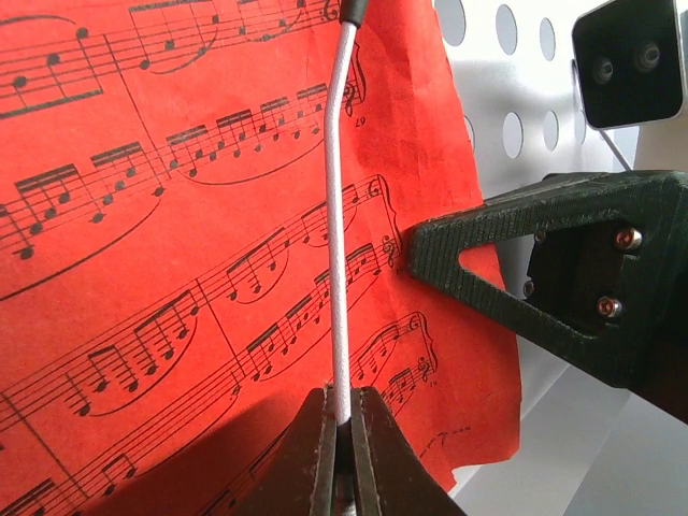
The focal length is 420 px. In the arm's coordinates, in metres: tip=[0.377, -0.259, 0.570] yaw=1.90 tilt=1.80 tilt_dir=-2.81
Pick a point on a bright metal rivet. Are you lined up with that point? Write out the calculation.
Bright metal rivet: at (610, 306)
Where the gripper would land if lowered vertically: (345, 413)
Offset right in the picture ≈ 0.078 m
Offset up in the picture ≈ 0.031 m
Picture right, in the arm's axes = (cos(yaw), sin(yaw)) = (cos(1.90), sin(1.90)) = (-0.323, 0.946)
Picture up, in the arm's axes = (-sin(yaw), cos(yaw)) = (-0.946, -0.323)
Move = offset right × picture right + offset up × picture up = 0.078 × (-0.323, 0.946) + 0.031 × (-0.946, -0.323) = (-0.055, 0.064) m
Goal = tip + move = (0.377, -0.259) + (-0.055, 0.064) = (0.322, -0.195) m
Length of the move = √((-0.055)² + 0.064²) = 0.084 m
Lined up (within 0.02 m)? 0.084 ≥ 0.02, so no
